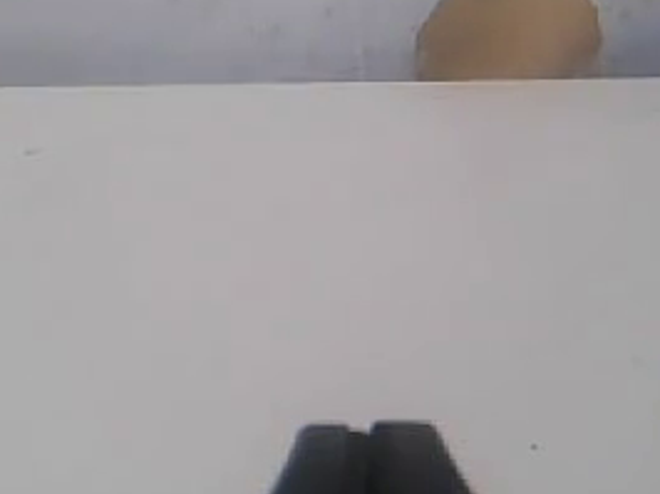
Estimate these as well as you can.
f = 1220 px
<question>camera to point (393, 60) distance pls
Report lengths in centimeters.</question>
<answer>74.6cm</answer>
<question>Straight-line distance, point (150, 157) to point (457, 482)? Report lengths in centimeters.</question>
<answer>56.3cm</answer>
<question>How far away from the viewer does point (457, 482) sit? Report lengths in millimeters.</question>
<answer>103mm</answer>
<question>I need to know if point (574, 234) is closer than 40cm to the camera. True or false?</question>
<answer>False</answer>
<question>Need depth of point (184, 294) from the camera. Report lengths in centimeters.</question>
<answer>52.3cm</answer>
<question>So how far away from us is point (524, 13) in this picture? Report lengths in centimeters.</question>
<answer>72.5cm</answer>
